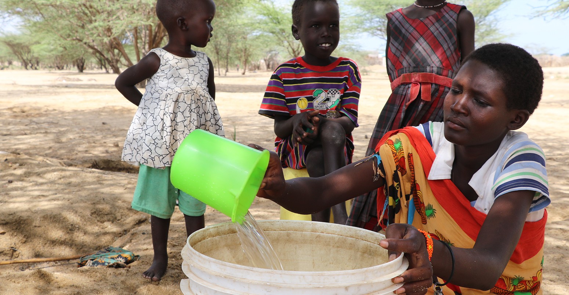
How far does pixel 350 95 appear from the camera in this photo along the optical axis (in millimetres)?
2400

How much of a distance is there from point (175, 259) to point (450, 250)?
1.77 metres

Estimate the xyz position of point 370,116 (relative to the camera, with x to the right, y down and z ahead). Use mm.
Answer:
(1708, -620, 8719)

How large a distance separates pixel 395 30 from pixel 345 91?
43 centimetres

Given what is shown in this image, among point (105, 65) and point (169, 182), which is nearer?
point (169, 182)

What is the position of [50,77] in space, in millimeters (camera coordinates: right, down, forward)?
(-12361, -3719, 23344)

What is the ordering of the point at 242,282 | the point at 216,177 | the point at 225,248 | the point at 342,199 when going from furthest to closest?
the point at 342,199 → the point at 225,248 → the point at 216,177 → the point at 242,282

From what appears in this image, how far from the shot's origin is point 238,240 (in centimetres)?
125

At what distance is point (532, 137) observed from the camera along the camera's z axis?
263 inches

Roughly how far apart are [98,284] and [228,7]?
13.9 m

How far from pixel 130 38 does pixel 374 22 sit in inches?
614

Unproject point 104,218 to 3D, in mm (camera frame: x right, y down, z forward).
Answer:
(-1174, 461, 2877)

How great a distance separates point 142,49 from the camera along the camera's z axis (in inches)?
661

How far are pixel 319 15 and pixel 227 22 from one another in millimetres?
24084

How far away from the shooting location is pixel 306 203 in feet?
4.49

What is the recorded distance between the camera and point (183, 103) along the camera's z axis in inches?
84.9

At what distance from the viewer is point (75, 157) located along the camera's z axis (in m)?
4.45

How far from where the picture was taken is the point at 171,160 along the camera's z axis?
2131 millimetres

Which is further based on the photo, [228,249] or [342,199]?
[342,199]

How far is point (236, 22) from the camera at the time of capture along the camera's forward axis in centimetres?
2655

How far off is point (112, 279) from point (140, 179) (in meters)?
0.48

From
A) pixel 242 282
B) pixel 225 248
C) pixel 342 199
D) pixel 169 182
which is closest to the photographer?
pixel 242 282

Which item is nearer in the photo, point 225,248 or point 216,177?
point 216,177
